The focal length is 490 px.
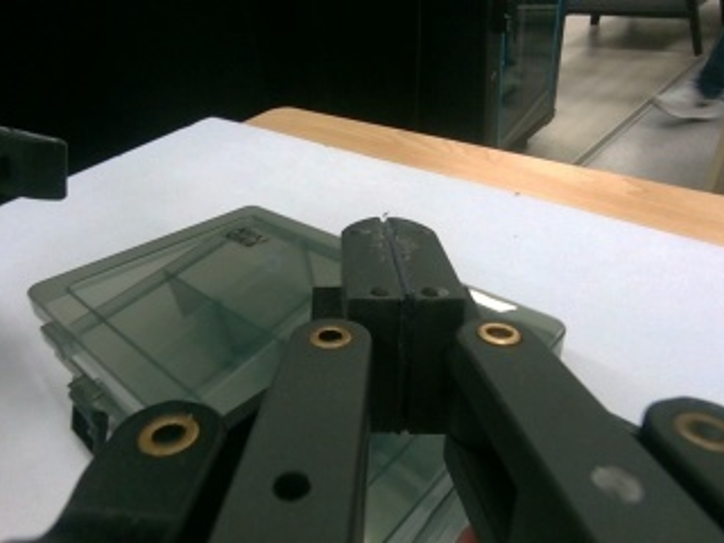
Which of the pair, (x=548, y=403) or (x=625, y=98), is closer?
(x=548, y=403)

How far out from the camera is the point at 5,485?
8.55 inches

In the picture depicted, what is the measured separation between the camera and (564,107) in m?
2.29

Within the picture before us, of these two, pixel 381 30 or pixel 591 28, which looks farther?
pixel 591 28

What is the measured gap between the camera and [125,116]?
980mm

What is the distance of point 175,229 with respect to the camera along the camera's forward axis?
1.267 ft

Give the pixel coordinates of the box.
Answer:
(177,306)

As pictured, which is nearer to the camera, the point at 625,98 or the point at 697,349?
the point at 697,349

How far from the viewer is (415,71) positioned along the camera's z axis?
4.317 ft

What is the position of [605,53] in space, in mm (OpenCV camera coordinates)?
(1398, -1257, 2846)

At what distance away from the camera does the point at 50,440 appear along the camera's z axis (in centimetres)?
23.5

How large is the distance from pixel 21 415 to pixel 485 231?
29.0 centimetres

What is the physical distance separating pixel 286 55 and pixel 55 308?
1200mm

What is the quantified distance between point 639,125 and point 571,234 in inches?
81.70

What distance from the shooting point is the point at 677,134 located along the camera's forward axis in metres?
1.93

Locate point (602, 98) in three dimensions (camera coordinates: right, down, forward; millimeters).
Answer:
(1122, -807, 2308)

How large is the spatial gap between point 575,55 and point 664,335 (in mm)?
3144

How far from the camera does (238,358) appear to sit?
20.7 centimetres
